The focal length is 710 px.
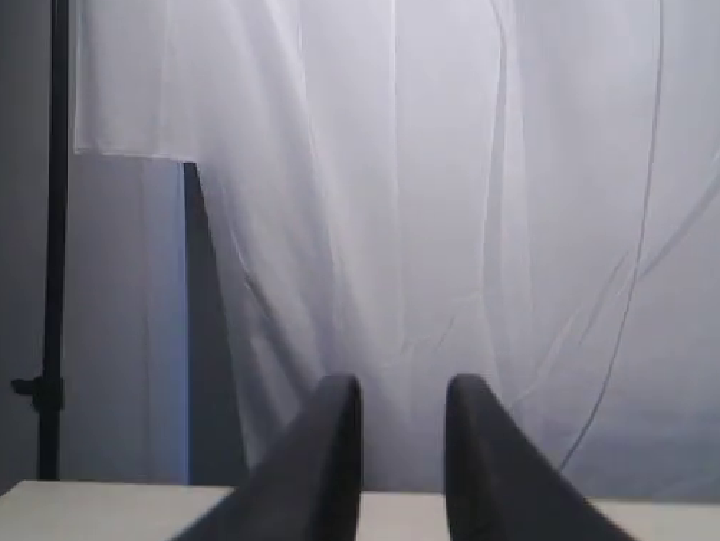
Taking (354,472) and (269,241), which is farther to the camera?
(269,241)

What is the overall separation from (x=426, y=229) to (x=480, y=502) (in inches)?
29.02

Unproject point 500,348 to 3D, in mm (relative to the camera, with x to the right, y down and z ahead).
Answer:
(164, 91, 824)

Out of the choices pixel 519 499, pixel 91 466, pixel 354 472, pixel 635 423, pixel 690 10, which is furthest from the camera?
pixel 91 466

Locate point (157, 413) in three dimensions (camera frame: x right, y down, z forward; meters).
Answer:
(-0.262, 0.184, 0.951)

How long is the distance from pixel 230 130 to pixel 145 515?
0.440 m

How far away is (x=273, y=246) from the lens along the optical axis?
863 millimetres

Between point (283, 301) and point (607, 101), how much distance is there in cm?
44.0

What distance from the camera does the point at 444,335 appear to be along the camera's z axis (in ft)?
2.731

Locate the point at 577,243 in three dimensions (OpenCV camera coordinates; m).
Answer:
(0.246, -0.030, 0.791)

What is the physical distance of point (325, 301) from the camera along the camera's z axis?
2.802 feet

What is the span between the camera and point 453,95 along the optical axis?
31.11 inches

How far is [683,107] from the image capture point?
0.751 m

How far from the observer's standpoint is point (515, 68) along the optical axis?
0.774 metres

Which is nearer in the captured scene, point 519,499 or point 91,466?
point 519,499

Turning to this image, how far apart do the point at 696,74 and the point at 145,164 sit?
652 mm

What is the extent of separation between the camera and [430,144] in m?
0.803

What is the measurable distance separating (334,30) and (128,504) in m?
0.537

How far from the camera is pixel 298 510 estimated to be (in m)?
0.078

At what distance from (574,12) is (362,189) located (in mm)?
305

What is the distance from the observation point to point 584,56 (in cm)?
75.9

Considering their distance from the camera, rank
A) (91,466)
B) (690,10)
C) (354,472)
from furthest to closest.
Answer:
(91,466), (690,10), (354,472)
